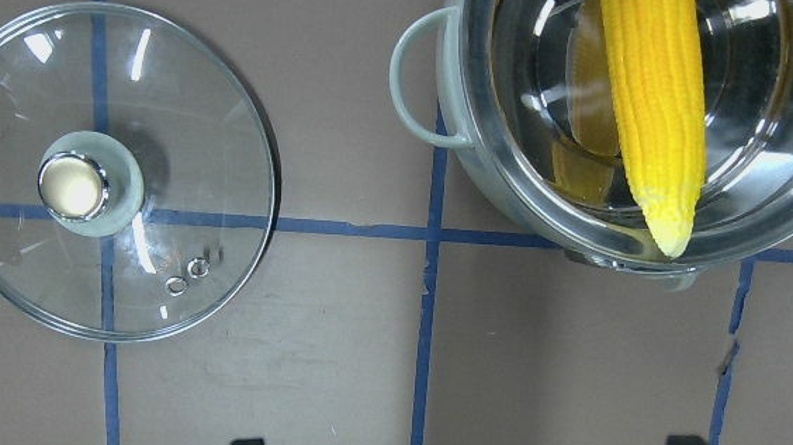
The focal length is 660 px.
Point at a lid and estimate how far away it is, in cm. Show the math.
Position in the image: (118, 170)
Edges: (116, 4), (116, 340)
Size in pixels = 340 - 4 = 336 px
Physical size ≈ 23.6 cm
Depth = focal length · physical size / size in pixels = 660 · 23.6 / 336 = 46.4 cm
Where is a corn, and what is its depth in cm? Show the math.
Position in the image: (653, 48)
Edges: (614, 112), (704, 102)
Size in pixels = √((704 - 614)² + (112 - 102)²) = 91 px
Physical size ≈ 4.7 cm
Depth = focal length · physical size / size in pixels = 660 · 4.7 / 91 = 34.1 cm
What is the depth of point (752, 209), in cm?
36.6
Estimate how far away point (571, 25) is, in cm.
42.0
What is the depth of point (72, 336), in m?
0.490
